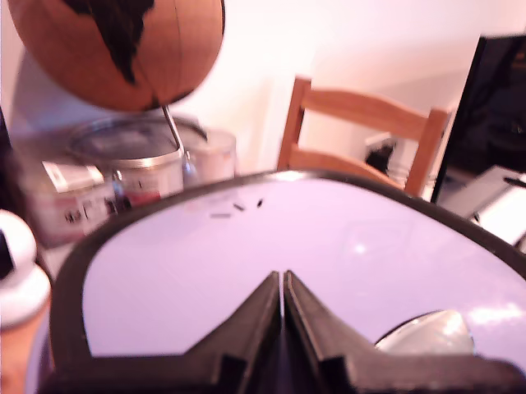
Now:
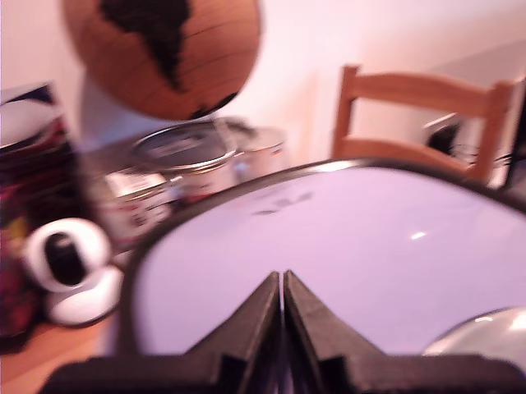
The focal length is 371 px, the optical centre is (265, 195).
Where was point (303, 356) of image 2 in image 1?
on the gripper
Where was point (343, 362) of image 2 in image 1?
on the gripper
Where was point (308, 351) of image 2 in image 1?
on the gripper
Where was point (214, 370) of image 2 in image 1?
on the gripper
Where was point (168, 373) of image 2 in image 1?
on the gripper
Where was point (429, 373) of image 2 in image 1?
on the gripper
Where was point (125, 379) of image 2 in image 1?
on the gripper
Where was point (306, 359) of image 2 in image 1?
on the gripper
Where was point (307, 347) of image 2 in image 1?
on the gripper
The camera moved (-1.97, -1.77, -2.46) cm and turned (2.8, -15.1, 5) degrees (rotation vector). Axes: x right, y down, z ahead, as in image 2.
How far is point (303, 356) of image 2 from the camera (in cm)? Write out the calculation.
Match in image 1: it moves with the camera, so can't triangulate
Depth: about 9.0 cm
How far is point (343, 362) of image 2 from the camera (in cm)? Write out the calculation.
Match in image 1: it moves with the camera, so can't triangulate
Depth: about 5.7 cm
